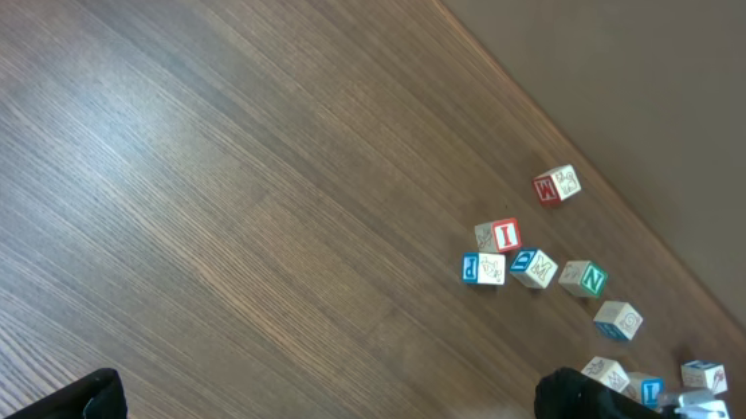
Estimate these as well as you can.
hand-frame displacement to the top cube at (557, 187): right: 0.23 m / down: 0.08 m / forward: 0.37 m
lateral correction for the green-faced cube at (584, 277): right
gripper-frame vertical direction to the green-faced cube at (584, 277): down
